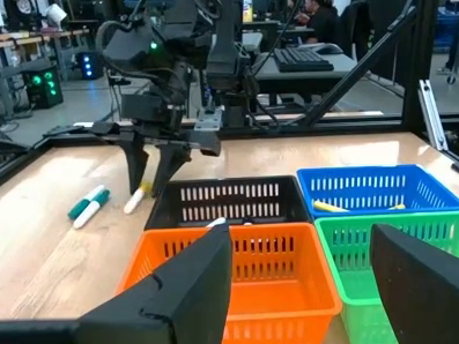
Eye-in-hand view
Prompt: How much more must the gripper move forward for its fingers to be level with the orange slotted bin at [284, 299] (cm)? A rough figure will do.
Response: The orange slotted bin at [284, 299]: 18 centimeters.

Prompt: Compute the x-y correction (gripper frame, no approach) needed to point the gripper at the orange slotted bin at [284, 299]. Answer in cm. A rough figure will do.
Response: Move the gripper 1 centimeter to the right and 16 centimeters down.

